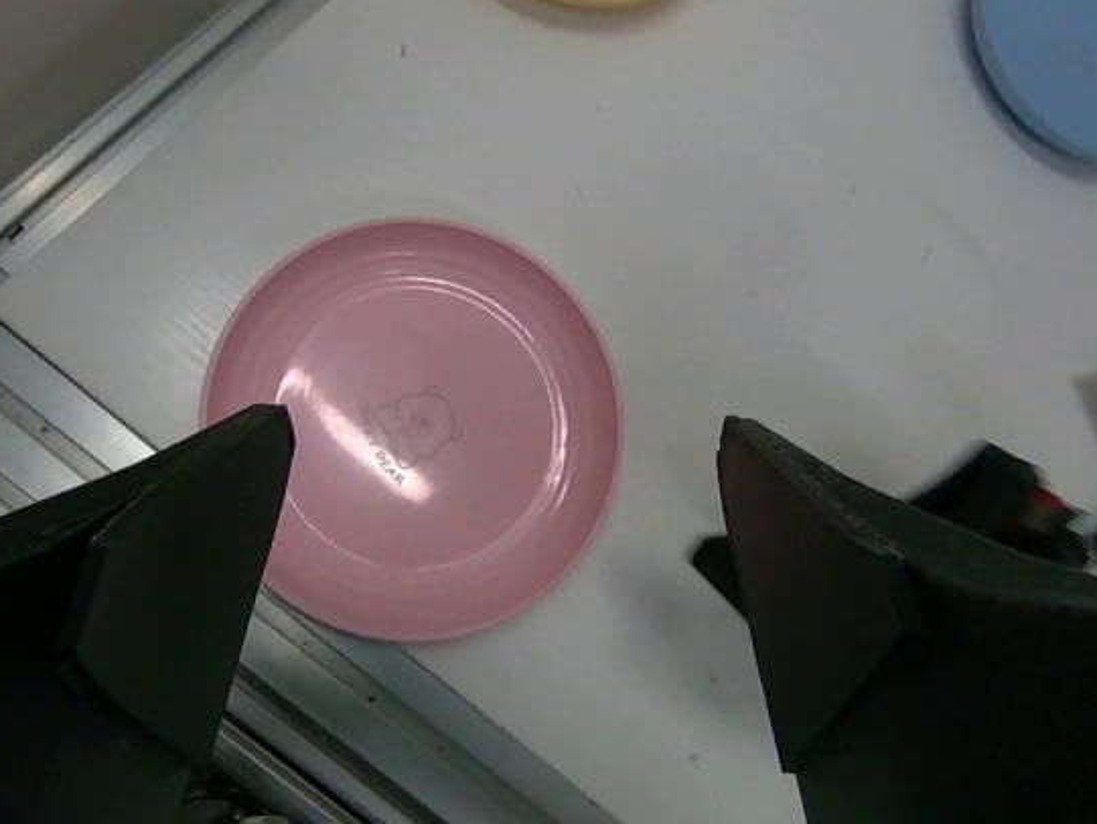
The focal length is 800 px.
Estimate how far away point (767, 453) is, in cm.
12.1
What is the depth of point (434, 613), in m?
0.365
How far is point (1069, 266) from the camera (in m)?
0.537
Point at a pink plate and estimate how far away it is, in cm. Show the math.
Position in the image: (443, 378)
Opposite edges: (343, 232), (497, 619)
Apparent span = √((497 - 343)² + (619 - 232)²) = 417 px
True span ≈ 19.7 cm
Depth = focal length · true span / apparent span = 800 · 19.7 / 417 = 37.8 cm
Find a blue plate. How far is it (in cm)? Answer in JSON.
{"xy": [1073, 11], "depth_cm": 59.0}
